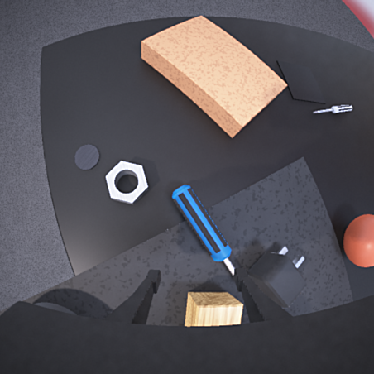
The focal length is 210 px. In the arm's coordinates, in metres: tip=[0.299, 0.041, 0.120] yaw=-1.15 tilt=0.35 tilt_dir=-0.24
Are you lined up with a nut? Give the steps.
Nut: pixel (121, 172)
Going straight down, the gripper lands at: (181, 259)
Error right in the picture ~ -0.054 m
Error up in the picture ~ 0.076 m
Picture right, in the arm's axes = (cos(yaw), sin(yaw)) = (cos(-1.15), sin(-1.15)) = (0.408, -0.913)
Picture up, in the arm's axes = (-sin(yaw), cos(yaw)) = (0.913, 0.408)
Move = error right * picture right + error up * picture up = -0.054 * (0.408, -0.913) + 0.076 * (0.913, 0.408) = (0.047, 0.080) m
Target = tip + move = (0.299, 0.041) + (0.047, 0.080) = (0.346, 0.121) m
Distance to move = sqrt(0.047**2 + 0.080**2) = 0.093 m
Lined up (within 0.02 m)? 0.093 >= 0.02, so no
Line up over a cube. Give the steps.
Cube: pixel (212, 309)
Going straight down, the gripper lands at: (181, 259)
Error right in the picture ~ 0.018 m
Error up in the picture ~ -0.036 m
Picture right, in the arm's axes = (cos(yaw), sin(yaw)) = (cos(-1.15), sin(-1.15)) = (0.408, -0.913)
Picture up, in the arm's axes = (-sin(yaw), cos(yaw)) = (0.913, 0.408)
Move = error right * picture right + error up * picture up = 0.018 * (0.408, -0.913) + (-0.036) * (0.913, 0.408) = (-0.026, -0.031) m
Target = tip + move = (0.299, 0.041) + (-0.026, -0.031) = (0.273, 0.010) m
Distance to move = sqrt((-0.026)**2 + (-0.031)**2) = 0.040 m
Lined up already (within 0.02 m)? 0.040 >= 0.02, so no
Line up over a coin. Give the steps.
Coin: pixel (87, 157)
Going straight down, the gripper lands at: (181, 259)
Error right in the picture ~ -0.089 m
Error up in the picture ~ 0.092 m
Picture right, in the arm's axes = (cos(yaw), sin(yaw)) = (cos(-1.15), sin(-1.15)) = (0.408, -0.913)
Picture up, in the arm's axes = (-sin(yaw), cos(yaw)) = (0.913, 0.408)
Move = error right * picture right + error up * picture up = -0.089 * (0.408, -0.913) + 0.092 * (0.913, 0.408) = (0.048, 0.119) m
Target = tip + move = (0.299, 0.041) + (0.048, 0.119) = (0.347, 0.160) m
Distance to move = sqrt(0.048**2 + 0.119**2) = 0.128 m
Lined up already (within 0.02 m)? 0.128 >= 0.02, so no
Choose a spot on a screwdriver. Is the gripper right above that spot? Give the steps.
Screwdriver: pixel (202, 224)
Going straight down, the gripper lands at: (181, 259)
Error right in the picture ~ 0.016 m
Error up in the picture ~ 0.031 m
Picture right, in the arm's axes = (cos(yaw), sin(yaw)) = (cos(-1.15), sin(-1.15)) = (0.408, -0.913)
Picture up, in the arm's axes = (-sin(yaw), cos(yaw)) = (0.913, 0.408)
Move = error right * picture right + error up * picture up = 0.016 * (0.408, -0.913) + 0.031 * (0.913, 0.408) = (0.035, -0.002) m
Target = tip + move = (0.299, 0.041) + (0.035, -0.002) = (0.334, 0.039) m
Distance to move = sqrt(0.035**2 + (-0.002)**2) = 0.035 m
Lined up (within 0.02 m)? 0.035 >= 0.02, so no
